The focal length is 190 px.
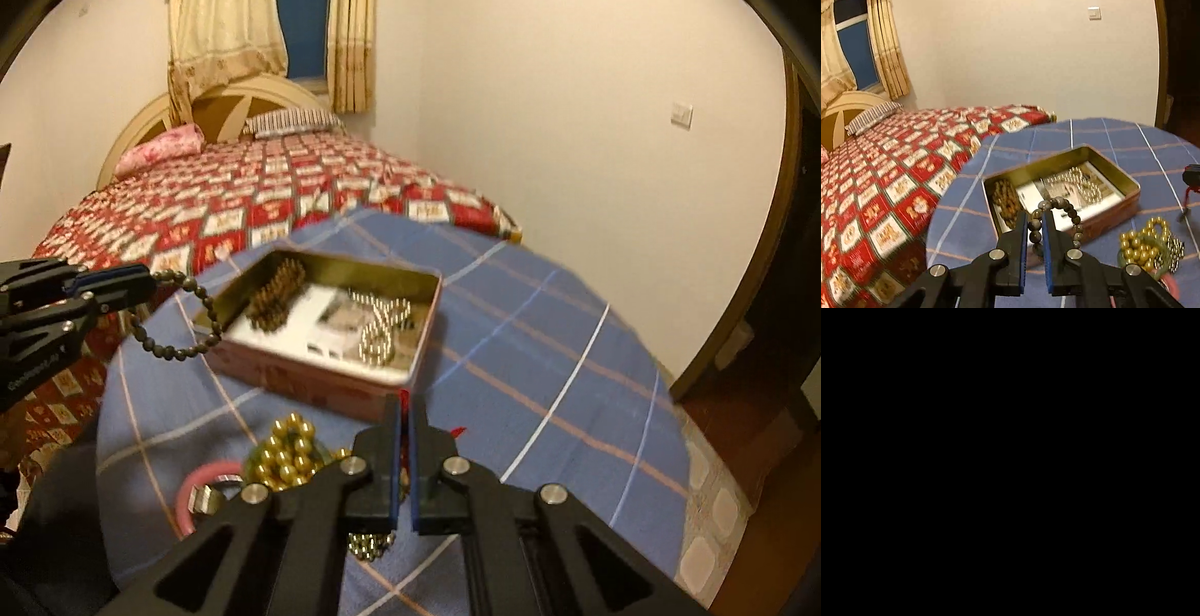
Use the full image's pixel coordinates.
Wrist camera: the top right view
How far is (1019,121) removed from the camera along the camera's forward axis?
62.4 centimetres

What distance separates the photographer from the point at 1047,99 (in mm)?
1603

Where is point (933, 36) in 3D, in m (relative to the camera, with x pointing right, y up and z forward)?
(-1.003, 1.473, 1.957)

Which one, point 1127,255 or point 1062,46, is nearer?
point 1127,255

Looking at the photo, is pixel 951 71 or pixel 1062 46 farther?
pixel 951 71

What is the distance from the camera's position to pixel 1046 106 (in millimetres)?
1646

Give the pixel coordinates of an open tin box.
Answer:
(1112, 160)

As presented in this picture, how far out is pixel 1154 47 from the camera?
0.859 metres

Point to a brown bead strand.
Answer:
[1004,201]

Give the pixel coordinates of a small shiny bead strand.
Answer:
(1080, 183)

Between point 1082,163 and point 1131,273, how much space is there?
1.041 feet

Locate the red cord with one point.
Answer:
(1187, 196)

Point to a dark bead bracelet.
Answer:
[1075, 217]

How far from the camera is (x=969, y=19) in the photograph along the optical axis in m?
1.570

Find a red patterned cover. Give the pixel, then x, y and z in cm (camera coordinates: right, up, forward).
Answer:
[874,186], at (-40.1, -8.4, 45.2)

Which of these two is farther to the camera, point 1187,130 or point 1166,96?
point 1187,130

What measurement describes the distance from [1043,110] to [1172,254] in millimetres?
647

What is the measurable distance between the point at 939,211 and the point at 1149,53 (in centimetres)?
142.8

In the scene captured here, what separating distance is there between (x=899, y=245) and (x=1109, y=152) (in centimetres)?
47.3

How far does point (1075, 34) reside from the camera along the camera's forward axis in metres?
1.159

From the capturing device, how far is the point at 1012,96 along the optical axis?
180.0cm

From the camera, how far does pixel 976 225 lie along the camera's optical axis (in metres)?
0.283

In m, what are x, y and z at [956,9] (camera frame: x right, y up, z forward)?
(-0.620, 1.537, 1.568)
